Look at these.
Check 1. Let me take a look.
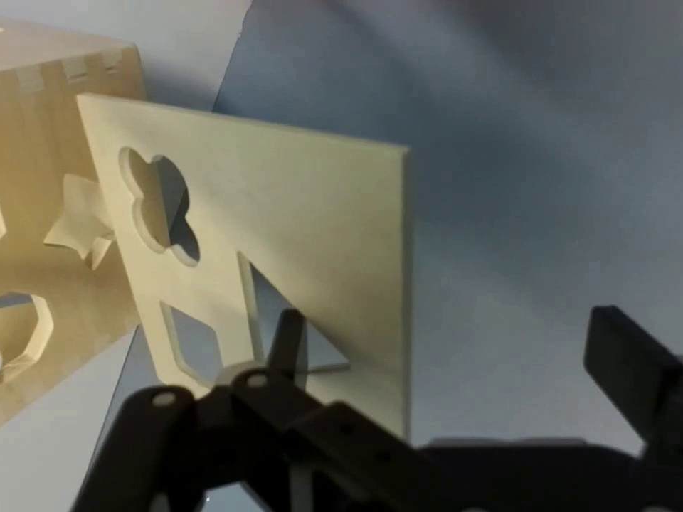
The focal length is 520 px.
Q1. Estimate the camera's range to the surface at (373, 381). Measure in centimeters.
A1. 15.2 cm

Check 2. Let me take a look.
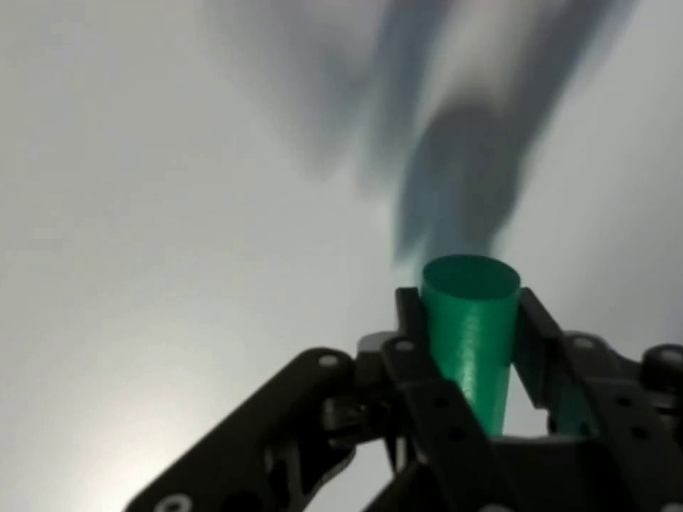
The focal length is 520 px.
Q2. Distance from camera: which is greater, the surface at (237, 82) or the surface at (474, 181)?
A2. The surface at (474, 181)

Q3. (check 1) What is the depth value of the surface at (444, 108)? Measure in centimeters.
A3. 36.5 cm

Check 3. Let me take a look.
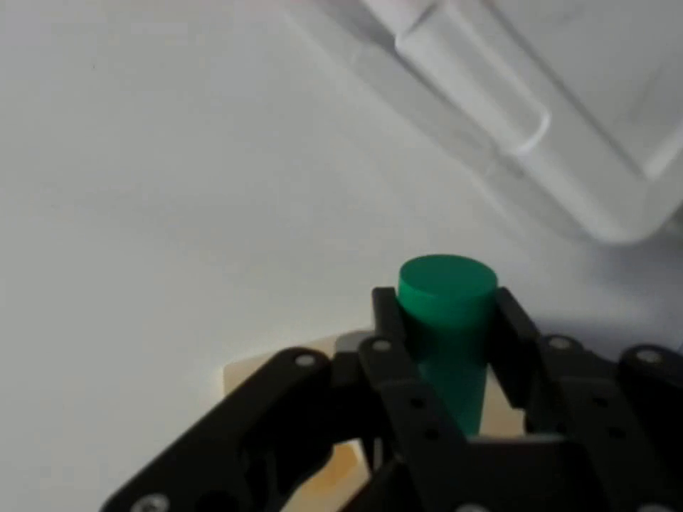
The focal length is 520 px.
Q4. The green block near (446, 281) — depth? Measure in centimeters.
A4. 15.7 cm

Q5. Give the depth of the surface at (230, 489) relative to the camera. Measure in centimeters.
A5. 8.4 cm

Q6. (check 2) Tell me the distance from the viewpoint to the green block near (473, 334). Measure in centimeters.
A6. 14.2 cm

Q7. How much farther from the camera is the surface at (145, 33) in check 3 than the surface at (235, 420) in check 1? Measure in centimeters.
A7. 13.9 cm

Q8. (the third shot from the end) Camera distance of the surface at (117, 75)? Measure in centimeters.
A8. 22.8 cm

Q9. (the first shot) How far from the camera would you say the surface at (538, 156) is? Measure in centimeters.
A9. 34.9 cm

